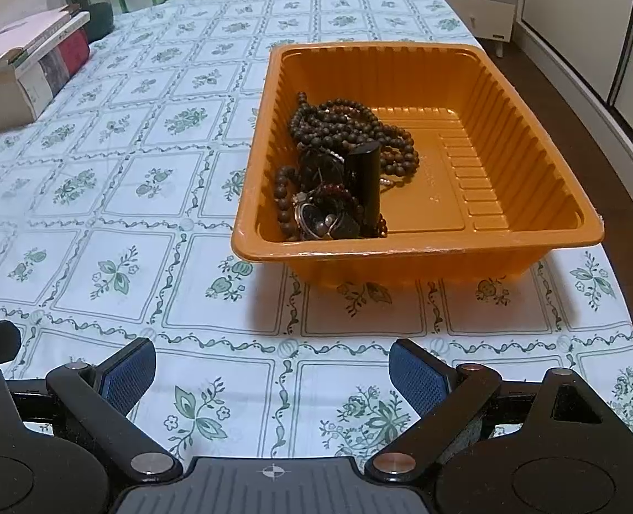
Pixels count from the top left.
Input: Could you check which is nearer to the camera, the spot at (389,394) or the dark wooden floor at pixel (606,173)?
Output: the spot at (389,394)
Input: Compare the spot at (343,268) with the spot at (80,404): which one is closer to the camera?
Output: the spot at (80,404)
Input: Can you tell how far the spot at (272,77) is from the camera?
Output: 31.9 centimetres
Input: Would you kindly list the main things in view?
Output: Tray, beaded strands, patterned tablecloth, gripper fingers, box-like item
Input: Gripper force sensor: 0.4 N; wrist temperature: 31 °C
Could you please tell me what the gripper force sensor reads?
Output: The gripper force sensor reads 0.4 N.
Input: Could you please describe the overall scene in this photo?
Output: An orange plastic tray sits on a table covered with a white cloth patterned with green leaves and flowers, and it holds dark beaded strands and a few other small dark items. The black fingers of a gripper reach in from the bottom edge. A box-like item stands at the top left, and a strip of dark floor shows at the right.
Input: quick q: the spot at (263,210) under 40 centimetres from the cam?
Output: yes
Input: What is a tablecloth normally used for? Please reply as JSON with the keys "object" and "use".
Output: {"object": "tablecloth", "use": "covering a table to protect or decorate it"}
